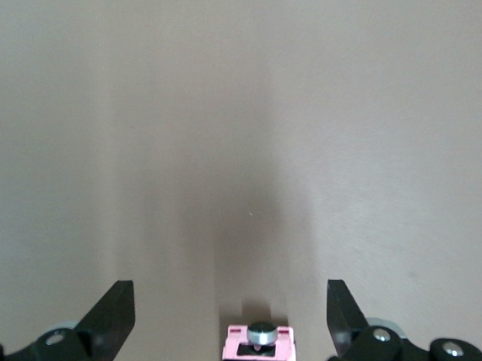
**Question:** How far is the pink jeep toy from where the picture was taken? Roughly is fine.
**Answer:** 216 mm

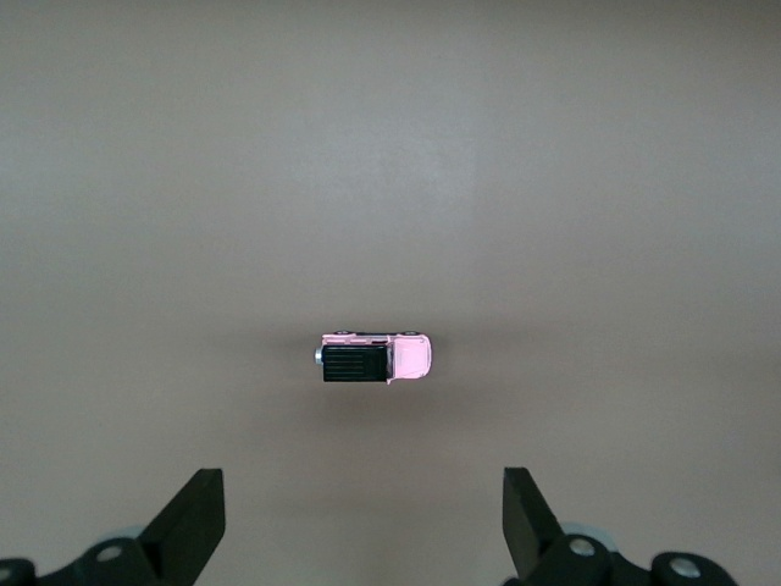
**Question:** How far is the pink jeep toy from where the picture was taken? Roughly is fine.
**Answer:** 516 mm

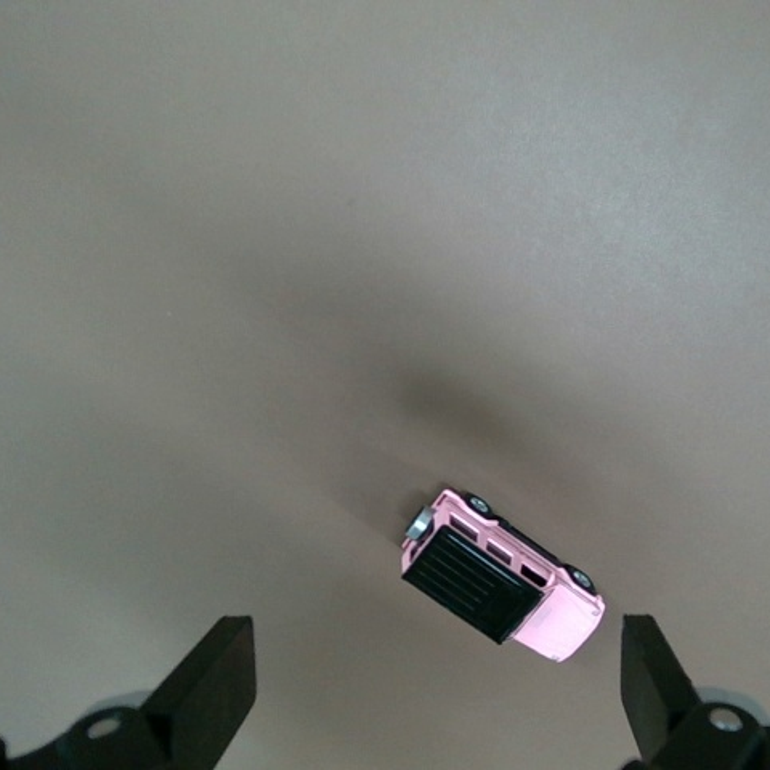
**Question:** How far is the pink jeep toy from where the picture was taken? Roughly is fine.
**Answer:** 339 mm

